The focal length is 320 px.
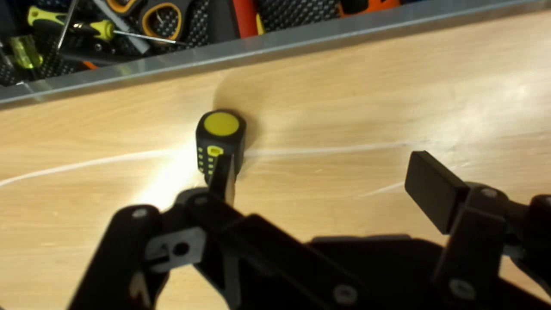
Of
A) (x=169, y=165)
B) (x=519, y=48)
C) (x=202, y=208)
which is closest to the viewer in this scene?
(x=202, y=208)

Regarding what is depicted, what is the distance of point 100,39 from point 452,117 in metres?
0.322

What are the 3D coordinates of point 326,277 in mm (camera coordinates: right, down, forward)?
(11, 27, 70)

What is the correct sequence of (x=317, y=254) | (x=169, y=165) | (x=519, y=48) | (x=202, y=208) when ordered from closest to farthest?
1. (x=317, y=254)
2. (x=202, y=208)
3. (x=519, y=48)
4. (x=169, y=165)

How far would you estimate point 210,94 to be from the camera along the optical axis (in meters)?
0.233

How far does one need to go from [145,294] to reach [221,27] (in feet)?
0.854

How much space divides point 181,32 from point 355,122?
0.189 metres

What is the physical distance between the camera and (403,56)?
210mm

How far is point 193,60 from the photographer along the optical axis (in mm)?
241

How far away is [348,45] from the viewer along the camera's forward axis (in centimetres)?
20.9

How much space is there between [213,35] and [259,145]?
11.9cm

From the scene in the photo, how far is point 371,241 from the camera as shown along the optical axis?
9.4 centimetres

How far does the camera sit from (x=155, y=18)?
0.303m

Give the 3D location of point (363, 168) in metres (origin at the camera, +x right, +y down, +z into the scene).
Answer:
(0.076, 0.010, 0.272)

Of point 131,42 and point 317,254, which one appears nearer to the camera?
point 317,254

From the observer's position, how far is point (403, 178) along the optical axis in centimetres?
27.9

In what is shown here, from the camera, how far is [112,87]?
0.781ft

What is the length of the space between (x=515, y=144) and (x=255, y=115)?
204mm

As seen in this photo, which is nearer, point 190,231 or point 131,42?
point 190,231

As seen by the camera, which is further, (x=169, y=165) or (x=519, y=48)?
(x=169, y=165)

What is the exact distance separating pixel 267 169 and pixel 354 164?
0.075m

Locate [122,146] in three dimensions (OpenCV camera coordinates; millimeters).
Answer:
(-131, -8, 270)

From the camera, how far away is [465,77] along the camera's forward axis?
0.216 meters
